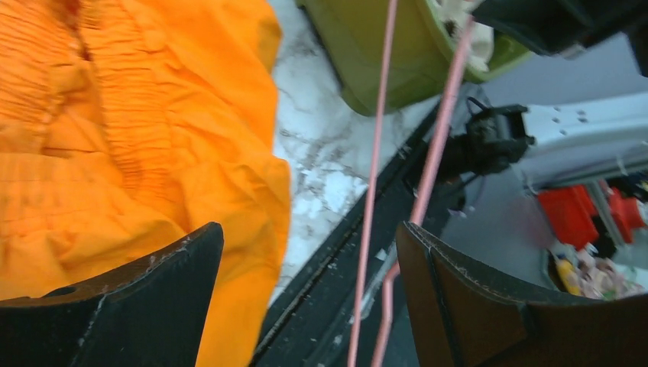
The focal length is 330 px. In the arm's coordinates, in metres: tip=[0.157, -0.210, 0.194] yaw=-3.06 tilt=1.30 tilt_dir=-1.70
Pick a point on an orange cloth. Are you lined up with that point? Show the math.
Orange cloth: pixel (137, 131)
Going straight down, the gripper lands at: (190, 268)
Gap right in the image ≈ -0.066 m
Gap up in the image ≈ 0.088 m
Image right, in the arm's axes = (cos(yaw), sin(yaw)) = (cos(-3.06), sin(-3.06)) = (-0.997, -0.082)
Image up, in the arm's axes = (-sin(yaw), cos(yaw)) = (0.082, -0.997)
Move = gap right × image right + gap up × image up = -0.066 × (-0.997, -0.082) + 0.088 × (0.082, -0.997) = (0.073, -0.082) m
Goal = tip + move = (0.157, -0.210) + (0.073, -0.082) = (0.230, -0.292) m
Length of the move = √(0.073² + (-0.082)²) = 0.110 m
Lined up (within 0.02 m)? 0.110 ≥ 0.02, so no
